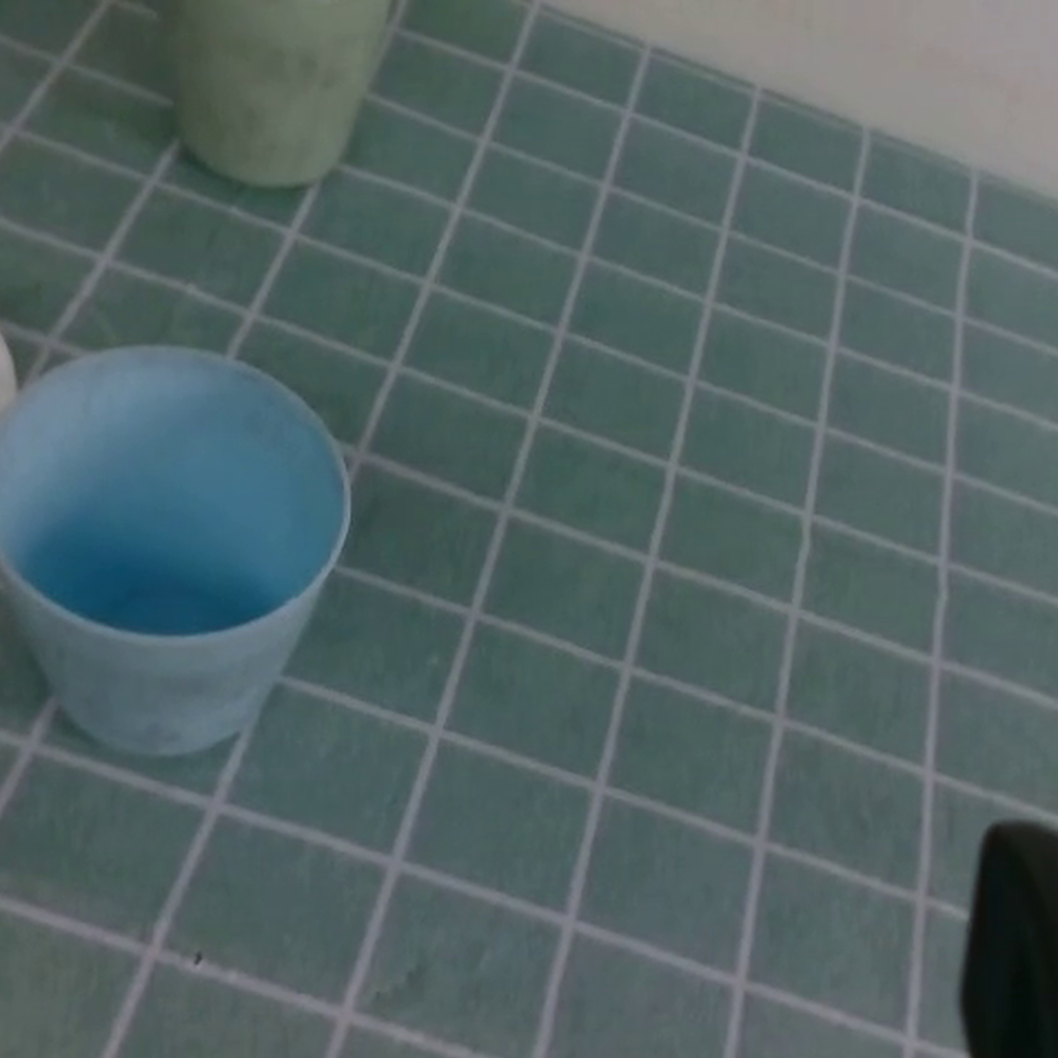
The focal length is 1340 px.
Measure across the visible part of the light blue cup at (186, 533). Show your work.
True size ≈ 7.8 cm
Edges: (14, 608), (342, 466)
Size in the image = √((342 − 14)² + (608 − 466)²) = 357 px
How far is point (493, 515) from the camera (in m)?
0.42
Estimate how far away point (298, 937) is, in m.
0.34
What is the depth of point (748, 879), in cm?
37.9
